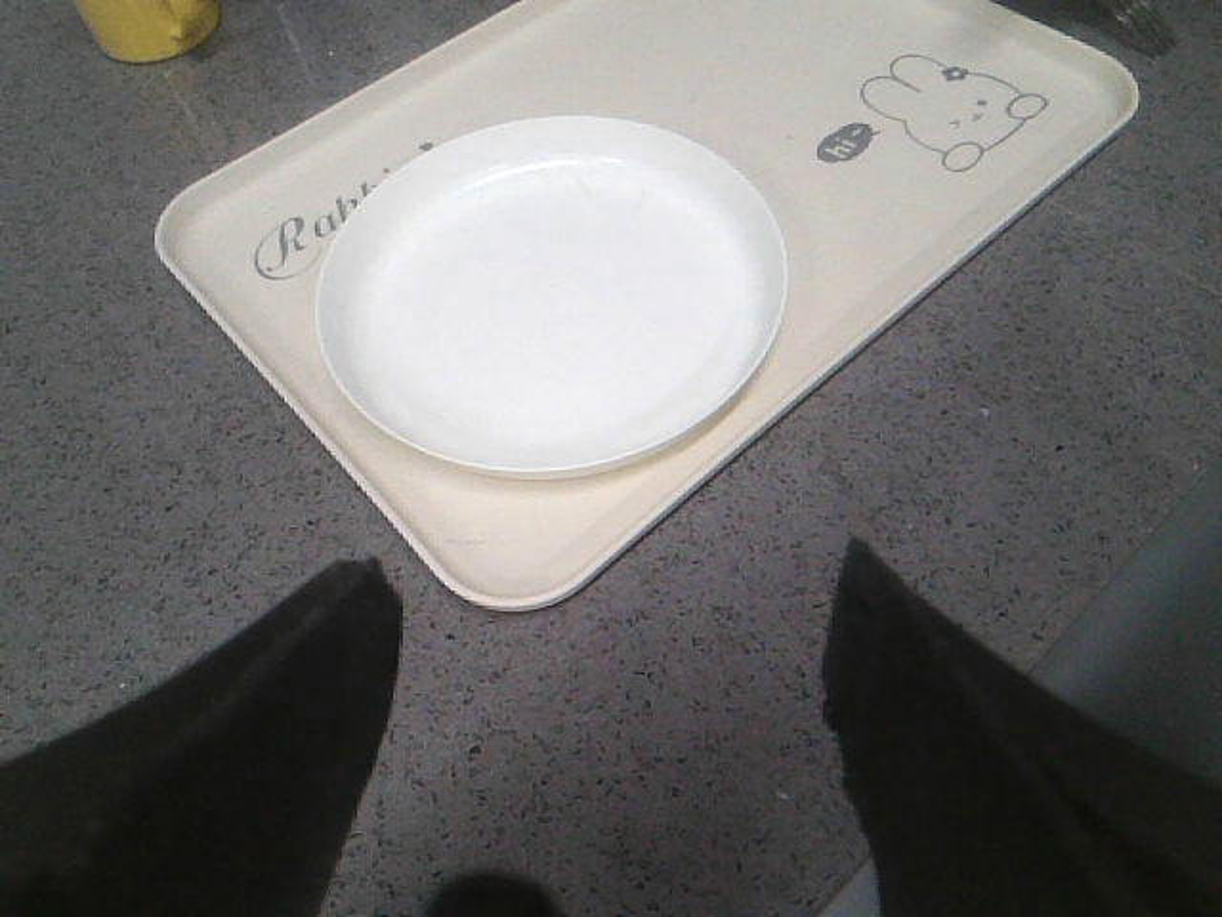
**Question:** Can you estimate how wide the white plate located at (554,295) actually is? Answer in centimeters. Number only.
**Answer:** 18.0

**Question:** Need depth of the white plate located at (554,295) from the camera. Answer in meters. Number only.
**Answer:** 0.380

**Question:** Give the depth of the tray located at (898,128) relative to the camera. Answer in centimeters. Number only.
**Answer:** 42.6

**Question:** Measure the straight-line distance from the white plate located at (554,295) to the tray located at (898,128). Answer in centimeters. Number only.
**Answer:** 17.9

